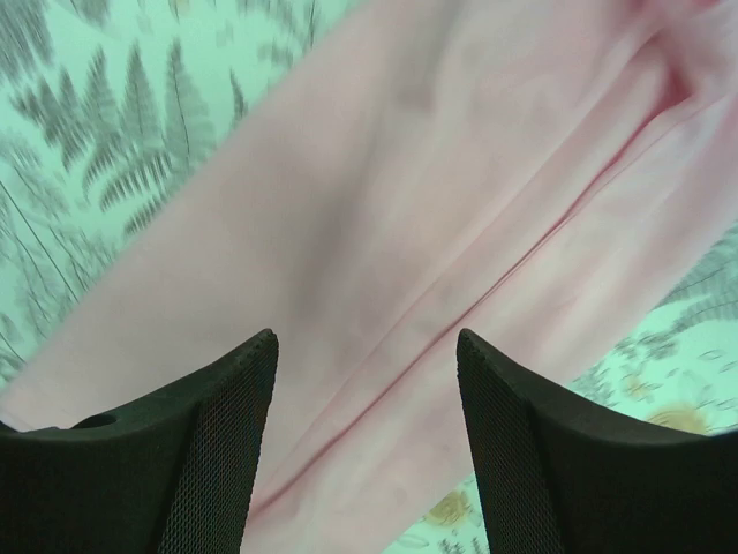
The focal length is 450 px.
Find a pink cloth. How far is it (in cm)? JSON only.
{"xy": [509, 170], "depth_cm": 23.4}
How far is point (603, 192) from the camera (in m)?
0.237
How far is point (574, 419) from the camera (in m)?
0.076
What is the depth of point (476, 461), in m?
0.123
